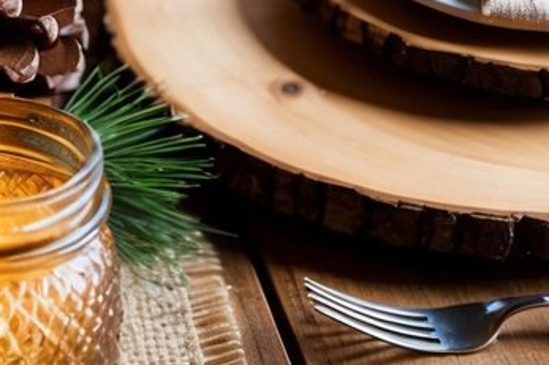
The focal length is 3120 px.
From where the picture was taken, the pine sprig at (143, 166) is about 37.9 in away.
